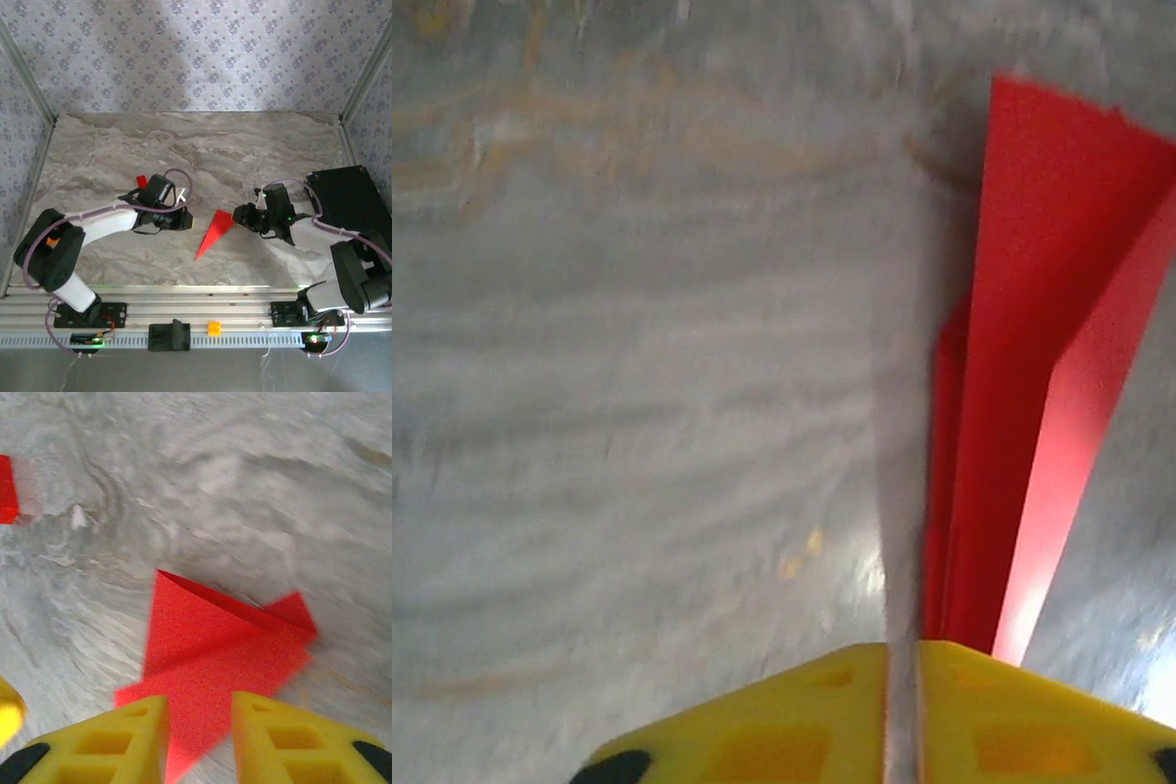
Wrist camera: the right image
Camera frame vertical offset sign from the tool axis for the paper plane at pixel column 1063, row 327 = Up
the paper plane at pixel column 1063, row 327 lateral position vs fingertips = Right: 4 cm
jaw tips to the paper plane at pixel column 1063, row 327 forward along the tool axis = 8 cm
